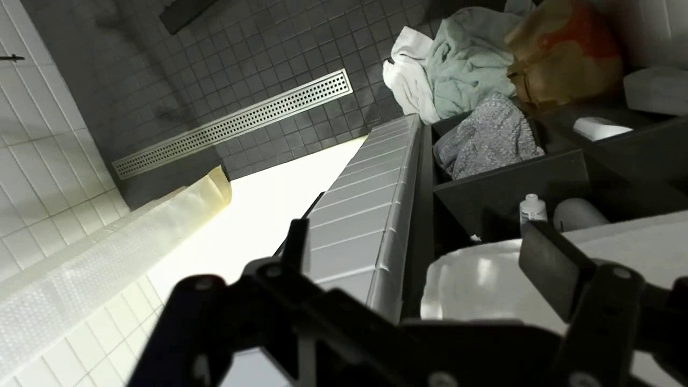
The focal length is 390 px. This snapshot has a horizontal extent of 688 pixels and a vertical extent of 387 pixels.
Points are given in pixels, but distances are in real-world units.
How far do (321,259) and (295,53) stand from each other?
95.2 cm

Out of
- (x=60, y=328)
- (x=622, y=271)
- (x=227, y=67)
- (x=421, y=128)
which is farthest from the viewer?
(x=227, y=67)

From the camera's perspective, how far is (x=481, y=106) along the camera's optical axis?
2.399 feet

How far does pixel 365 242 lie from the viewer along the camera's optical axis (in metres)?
0.38

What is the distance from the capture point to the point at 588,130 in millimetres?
664

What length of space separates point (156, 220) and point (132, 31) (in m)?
0.70

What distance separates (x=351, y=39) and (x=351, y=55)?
0.140 ft

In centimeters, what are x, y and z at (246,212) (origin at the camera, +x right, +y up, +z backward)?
(-34.0, -6.4, -136.8)

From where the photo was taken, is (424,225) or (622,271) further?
(424,225)

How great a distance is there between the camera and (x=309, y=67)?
3.926 ft

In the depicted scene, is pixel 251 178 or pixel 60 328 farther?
pixel 251 178

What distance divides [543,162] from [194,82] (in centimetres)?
113.7

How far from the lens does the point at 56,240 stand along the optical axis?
122.4 cm

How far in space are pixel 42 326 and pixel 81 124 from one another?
0.98m

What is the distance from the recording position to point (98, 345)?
1237 mm

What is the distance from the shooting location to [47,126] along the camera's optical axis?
131.4cm

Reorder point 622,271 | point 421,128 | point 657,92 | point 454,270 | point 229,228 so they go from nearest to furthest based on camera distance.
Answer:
point 622,271, point 454,270, point 657,92, point 421,128, point 229,228

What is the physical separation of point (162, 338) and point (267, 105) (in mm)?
1237

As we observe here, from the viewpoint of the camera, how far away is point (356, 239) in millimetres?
398

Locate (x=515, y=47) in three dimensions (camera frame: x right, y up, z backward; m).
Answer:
(0.359, 0.307, -0.828)

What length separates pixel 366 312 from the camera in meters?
0.09

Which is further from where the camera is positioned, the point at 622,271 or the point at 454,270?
the point at 454,270

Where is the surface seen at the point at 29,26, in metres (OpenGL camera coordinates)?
(-1.085, 0.576, -1.358)
